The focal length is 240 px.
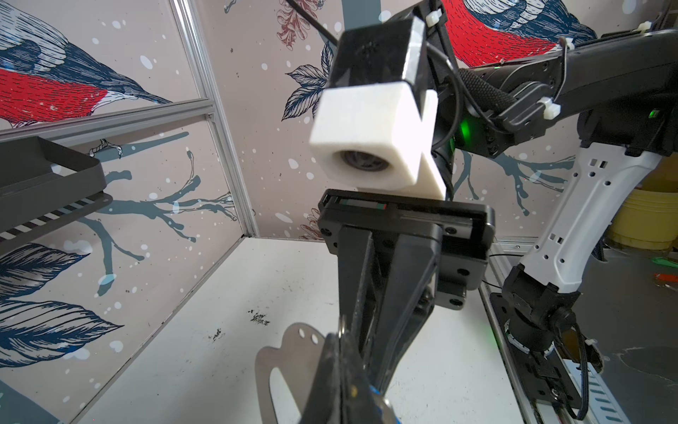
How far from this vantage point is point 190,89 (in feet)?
2.145

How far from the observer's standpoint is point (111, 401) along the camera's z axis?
0.429m

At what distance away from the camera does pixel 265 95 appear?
0.662 metres

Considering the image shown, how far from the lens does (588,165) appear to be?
0.317m

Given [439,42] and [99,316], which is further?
[99,316]

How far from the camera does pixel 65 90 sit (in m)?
0.422

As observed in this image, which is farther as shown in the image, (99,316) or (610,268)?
(610,268)

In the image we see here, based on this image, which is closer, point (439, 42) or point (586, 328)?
point (439, 42)

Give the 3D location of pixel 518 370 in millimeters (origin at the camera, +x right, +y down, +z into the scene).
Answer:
(301, 255, 396)

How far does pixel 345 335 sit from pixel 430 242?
5.9cm

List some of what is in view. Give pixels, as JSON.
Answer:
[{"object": "keyring", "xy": [279, 366]}]

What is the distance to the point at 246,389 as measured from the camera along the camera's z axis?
424 mm

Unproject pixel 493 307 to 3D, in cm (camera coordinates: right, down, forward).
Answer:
(32.9, 19.9, 50.3)

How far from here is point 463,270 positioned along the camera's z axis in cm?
14.5

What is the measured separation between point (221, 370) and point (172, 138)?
523 millimetres

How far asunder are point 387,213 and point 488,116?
0.393 feet

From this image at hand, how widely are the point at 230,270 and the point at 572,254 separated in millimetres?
752

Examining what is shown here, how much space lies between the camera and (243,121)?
2.346ft
